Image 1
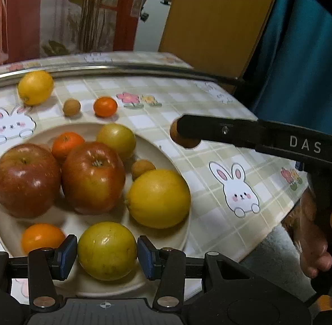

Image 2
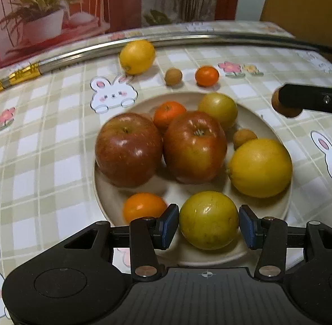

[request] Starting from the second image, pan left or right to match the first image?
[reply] right
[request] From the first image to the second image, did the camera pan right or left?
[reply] left
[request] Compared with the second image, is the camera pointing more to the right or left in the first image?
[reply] right
